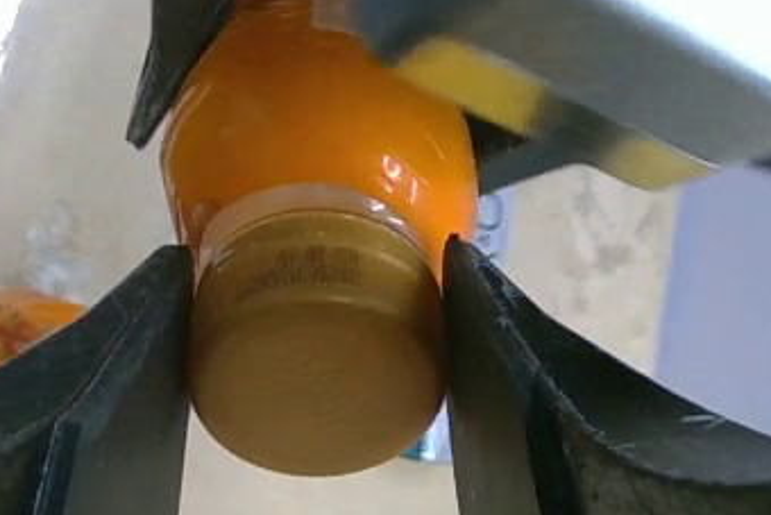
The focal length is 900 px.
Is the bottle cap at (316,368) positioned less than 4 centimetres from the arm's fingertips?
yes
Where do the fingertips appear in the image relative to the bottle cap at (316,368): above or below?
above
